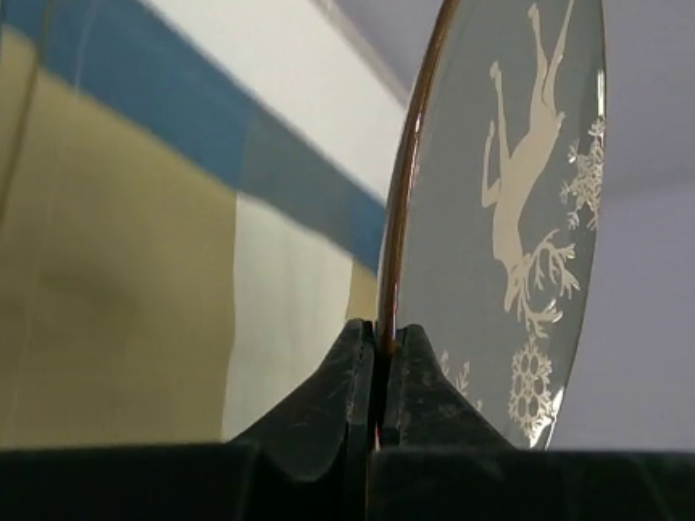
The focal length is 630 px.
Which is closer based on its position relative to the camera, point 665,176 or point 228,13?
point 228,13

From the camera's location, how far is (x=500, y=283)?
0.178 meters

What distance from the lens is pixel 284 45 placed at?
522 mm

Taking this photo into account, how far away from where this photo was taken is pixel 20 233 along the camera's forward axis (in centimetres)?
29.1

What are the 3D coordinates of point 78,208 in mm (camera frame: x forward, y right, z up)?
(319, -129, 25)

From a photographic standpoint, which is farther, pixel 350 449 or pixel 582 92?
pixel 582 92

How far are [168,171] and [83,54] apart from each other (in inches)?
2.94

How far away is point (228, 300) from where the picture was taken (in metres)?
0.399

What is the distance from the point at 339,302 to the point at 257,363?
4.81 inches

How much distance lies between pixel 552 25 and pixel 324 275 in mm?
348

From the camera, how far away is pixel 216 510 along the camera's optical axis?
1.42 inches

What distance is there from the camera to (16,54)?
0.307m

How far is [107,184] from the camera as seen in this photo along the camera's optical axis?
1.105ft

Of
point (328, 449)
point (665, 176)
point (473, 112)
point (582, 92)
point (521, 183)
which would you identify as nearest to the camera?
point (328, 449)

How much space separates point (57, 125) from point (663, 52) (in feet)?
1.951

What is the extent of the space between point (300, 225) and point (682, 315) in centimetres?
65.5

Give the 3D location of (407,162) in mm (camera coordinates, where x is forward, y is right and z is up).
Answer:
(130, 12, 20)

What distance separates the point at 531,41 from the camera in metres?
0.167

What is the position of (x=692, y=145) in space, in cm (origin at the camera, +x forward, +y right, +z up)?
(79.7, 46.1, 15.3)

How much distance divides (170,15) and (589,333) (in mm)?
759

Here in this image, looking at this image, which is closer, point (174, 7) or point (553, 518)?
point (553, 518)

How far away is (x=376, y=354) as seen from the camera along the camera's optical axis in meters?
0.117

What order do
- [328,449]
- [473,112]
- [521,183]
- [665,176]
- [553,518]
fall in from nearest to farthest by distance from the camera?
[553,518], [328,449], [473,112], [521,183], [665,176]
